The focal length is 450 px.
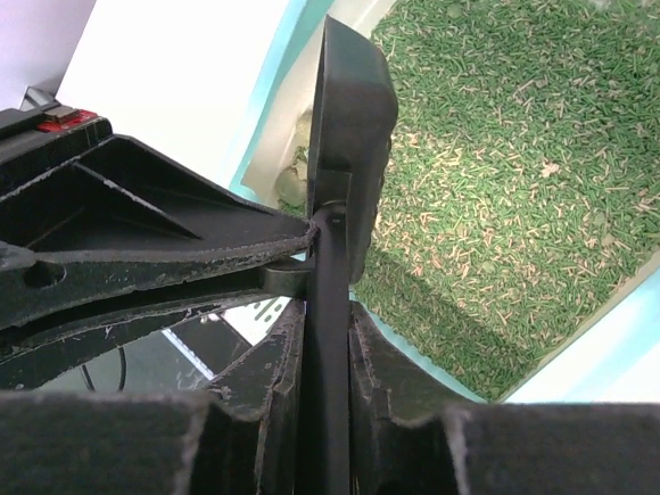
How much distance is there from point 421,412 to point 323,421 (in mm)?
35

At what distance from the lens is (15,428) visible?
0.032 meters

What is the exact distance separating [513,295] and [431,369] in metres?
0.105

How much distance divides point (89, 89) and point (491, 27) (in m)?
0.509

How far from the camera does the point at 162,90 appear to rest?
54.3cm

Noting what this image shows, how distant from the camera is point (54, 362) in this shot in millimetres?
131

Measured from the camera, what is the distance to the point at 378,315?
420 millimetres

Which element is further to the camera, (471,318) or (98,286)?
(471,318)

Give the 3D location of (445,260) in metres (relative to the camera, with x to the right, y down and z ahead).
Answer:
(0.101, 0.011, 0.389)

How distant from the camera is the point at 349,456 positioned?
96 mm

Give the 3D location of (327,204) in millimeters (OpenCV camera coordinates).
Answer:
(-1, -15, 159)

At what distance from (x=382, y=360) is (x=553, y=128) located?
0.993ft

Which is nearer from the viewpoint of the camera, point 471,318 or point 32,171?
point 32,171

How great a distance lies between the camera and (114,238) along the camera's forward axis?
13.4 cm

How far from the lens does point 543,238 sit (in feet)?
1.168

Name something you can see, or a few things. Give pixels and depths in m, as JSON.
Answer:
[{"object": "granules", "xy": [510, 155], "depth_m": 0.344}]

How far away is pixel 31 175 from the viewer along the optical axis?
0.418ft

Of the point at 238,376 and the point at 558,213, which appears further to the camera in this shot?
the point at 558,213
